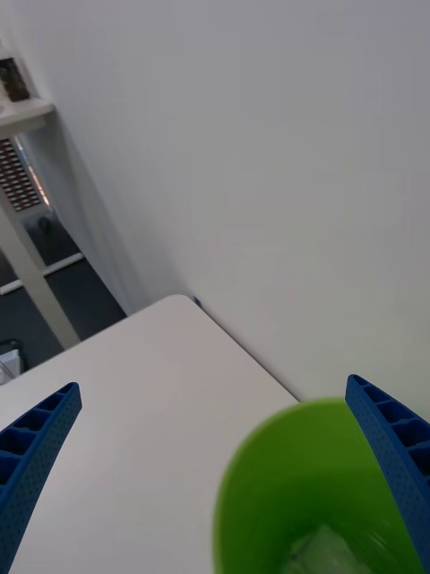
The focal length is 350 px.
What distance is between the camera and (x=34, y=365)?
1.79 metres

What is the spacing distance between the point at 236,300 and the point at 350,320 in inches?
8.93

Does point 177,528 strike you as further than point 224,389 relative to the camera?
No

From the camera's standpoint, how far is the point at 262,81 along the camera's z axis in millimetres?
304

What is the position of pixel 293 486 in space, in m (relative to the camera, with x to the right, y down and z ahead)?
(0.071, 0.171, 0.304)

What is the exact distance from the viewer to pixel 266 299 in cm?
47.0

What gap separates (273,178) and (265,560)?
34.6cm

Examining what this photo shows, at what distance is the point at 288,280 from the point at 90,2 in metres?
0.50

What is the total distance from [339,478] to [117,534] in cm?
27.0

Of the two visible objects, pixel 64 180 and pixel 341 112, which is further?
pixel 64 180

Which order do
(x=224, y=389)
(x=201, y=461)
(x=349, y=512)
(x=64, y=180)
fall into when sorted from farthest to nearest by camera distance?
1. (x=64, y=180)
2. (x=224, y=389)
3. (x=201, y=461)
4. (x=349, y=512)

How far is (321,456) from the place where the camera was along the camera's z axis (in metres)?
0.29

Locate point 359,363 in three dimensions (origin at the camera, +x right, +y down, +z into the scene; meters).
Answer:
(0.154, 0.077, 0.364)

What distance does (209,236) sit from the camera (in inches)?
21.08

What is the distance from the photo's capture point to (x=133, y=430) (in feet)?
1.66

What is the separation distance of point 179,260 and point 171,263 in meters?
0.05

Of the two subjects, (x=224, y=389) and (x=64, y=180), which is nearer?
(x=224, y=389)

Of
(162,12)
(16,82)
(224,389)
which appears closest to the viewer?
(162,12)

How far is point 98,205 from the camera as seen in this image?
112.5 centimetres

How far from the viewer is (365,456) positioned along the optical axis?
274mm

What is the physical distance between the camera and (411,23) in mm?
194

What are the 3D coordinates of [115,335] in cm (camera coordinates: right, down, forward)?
(-18.1, 8.7, 66.4)

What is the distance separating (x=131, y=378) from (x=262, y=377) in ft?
0.70
